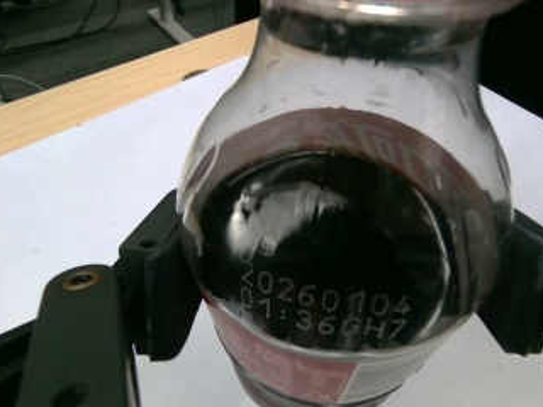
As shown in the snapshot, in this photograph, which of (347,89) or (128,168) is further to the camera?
(128,168)

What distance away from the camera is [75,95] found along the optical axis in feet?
1.353

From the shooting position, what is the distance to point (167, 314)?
0.081 m

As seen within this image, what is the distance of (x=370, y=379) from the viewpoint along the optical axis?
0.078m

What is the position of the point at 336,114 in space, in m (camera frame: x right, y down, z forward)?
(0.012, -0.016, 0.065)

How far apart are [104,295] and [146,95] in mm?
389

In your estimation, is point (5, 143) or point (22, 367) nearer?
point (22, 367)

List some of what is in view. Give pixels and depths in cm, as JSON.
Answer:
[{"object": "bottle", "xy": [340, 246], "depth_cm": 6.5}]

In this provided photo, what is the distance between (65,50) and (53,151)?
143.1 cm

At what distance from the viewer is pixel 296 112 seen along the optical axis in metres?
0.068

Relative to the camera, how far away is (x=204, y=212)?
0.076 metres

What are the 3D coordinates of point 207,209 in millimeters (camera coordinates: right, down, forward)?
(-13, 1, 76)

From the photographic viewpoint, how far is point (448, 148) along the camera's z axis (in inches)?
2.59

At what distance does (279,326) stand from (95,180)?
11.31 inches

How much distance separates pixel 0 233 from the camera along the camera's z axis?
0.282 metres

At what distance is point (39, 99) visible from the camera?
0.405 metres

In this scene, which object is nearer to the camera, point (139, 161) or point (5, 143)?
point (139, 161)

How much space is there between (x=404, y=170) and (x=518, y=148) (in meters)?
0.387
